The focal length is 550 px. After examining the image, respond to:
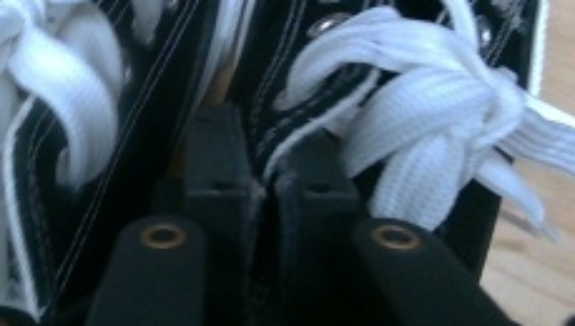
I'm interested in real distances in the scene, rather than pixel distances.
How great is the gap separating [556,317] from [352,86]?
127mm

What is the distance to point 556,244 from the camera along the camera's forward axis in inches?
7.69

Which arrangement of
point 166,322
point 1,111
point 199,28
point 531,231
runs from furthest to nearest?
point 531,231 → point 199,28 → point 1,111 → point 166,322

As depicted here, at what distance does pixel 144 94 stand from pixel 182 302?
0.057m

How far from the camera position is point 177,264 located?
0.066 metres

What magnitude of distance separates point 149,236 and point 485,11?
0.094 metres

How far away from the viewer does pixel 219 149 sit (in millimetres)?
90

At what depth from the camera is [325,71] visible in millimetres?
102

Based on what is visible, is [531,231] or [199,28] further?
[531,231]

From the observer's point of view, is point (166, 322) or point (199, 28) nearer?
point (166, 322)

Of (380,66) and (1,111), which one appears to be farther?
(380,66)

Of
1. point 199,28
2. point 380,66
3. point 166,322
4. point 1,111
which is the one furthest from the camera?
point 199,28

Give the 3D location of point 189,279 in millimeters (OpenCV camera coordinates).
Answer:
(-12, 14, 64)

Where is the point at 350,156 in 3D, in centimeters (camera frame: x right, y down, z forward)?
(1.0, -0.1, 9.9)

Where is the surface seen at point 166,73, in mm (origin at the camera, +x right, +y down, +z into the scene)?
(-26, -20, 117)

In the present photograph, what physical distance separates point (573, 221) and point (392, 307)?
0.159m

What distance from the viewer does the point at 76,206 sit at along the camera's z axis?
86 mm

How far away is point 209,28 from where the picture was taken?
14.2 centimetres

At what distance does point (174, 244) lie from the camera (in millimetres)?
69

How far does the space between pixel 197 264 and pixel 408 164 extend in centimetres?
4.6

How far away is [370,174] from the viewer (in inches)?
3.92

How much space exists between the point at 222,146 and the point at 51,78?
0.097 feet

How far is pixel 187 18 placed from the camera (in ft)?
0.437
